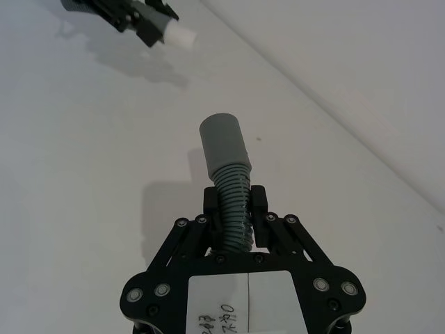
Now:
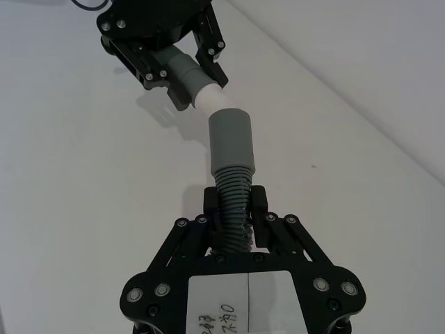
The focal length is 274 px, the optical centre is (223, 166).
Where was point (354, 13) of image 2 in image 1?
out of view
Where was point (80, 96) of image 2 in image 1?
out of view
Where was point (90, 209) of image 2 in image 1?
out of view
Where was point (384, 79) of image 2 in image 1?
[315, 41]
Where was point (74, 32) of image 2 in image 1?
out of view
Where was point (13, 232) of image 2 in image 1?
out of view
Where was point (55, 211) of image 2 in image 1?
out of view
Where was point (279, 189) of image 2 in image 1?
hidden
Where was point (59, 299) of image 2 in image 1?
out of view
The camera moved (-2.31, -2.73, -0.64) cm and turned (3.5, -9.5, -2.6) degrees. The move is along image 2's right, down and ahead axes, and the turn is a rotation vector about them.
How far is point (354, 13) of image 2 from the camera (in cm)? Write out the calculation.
Same point in image 1: out of view, so can't triangulate
Depth by eye ≈ 37.8 cm
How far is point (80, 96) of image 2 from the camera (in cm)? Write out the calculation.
Same point in image 1: out of view, so can't triangulate
Depth by eye ≈ 30.3 cm
